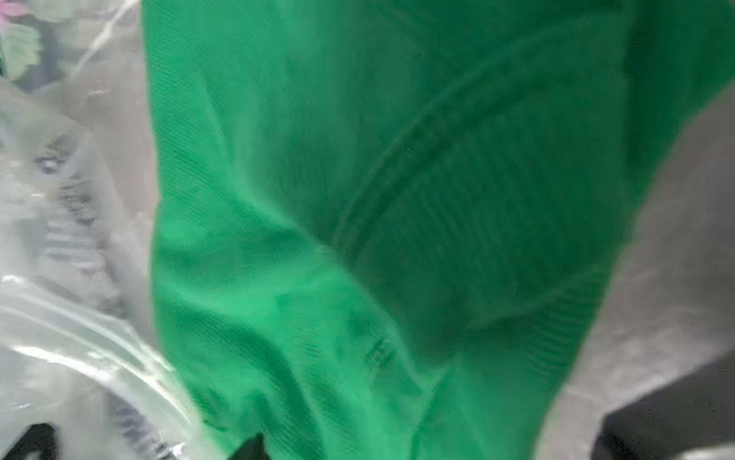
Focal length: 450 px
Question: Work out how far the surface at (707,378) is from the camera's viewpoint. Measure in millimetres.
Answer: It's roughly 72 mm from the lens.

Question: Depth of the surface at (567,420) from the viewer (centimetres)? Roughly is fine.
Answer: 10 cm or so.

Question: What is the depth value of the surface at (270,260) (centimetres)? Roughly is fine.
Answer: Approximately 14 cm.

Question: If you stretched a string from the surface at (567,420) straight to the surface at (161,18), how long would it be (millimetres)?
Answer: Around 157 mm, point to point.

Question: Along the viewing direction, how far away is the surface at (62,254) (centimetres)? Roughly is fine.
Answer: Close to 35 cm.

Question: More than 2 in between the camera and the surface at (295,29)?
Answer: yep

